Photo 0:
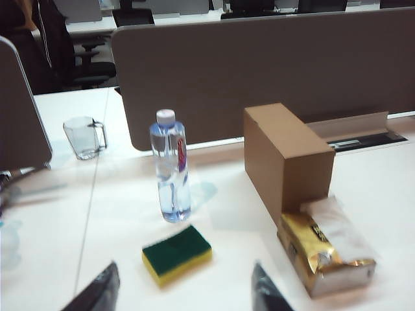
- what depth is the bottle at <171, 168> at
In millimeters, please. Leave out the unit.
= 545
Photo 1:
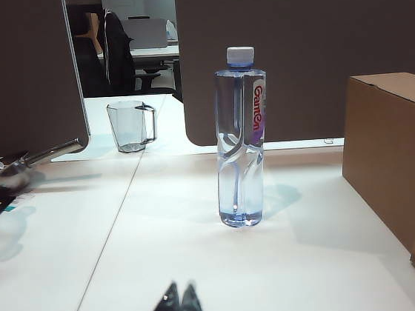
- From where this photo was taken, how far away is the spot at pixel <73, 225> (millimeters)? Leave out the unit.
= 493
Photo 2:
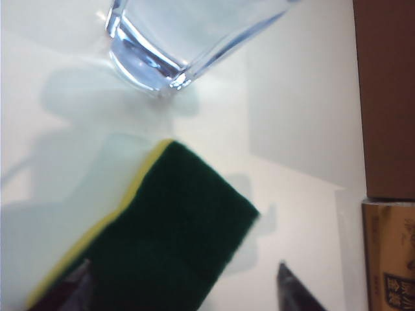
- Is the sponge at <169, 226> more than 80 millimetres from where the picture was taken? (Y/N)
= Y
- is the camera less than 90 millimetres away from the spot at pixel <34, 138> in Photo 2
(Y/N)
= N
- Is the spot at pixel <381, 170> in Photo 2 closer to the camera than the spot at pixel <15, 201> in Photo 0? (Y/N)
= Y
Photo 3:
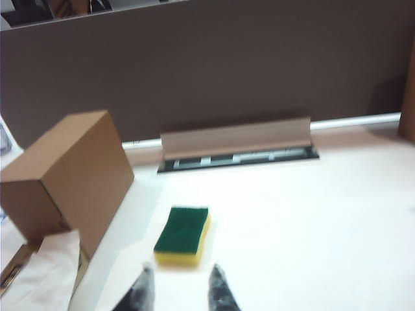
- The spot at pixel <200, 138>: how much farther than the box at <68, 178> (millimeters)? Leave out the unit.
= 295
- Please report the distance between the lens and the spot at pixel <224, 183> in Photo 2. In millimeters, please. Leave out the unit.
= 200
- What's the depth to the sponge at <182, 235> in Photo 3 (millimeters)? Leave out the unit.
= 474
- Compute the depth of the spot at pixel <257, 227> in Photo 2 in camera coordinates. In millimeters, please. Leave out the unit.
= 210
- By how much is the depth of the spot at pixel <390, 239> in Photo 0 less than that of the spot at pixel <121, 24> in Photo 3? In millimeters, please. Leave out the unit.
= 90
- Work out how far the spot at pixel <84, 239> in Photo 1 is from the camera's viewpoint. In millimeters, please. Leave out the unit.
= 458
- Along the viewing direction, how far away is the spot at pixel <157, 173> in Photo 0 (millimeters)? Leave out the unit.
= 568
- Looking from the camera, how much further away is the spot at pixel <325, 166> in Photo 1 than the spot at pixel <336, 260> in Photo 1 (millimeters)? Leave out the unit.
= 253
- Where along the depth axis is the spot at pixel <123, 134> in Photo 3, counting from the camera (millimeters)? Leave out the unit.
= 797
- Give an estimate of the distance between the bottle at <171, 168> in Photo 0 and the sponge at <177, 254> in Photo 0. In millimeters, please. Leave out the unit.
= 154
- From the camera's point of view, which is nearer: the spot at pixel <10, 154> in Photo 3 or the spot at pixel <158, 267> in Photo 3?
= spot at pixel <158, 267> in Photo 3
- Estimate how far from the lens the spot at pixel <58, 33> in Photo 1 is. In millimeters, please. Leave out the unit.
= 629
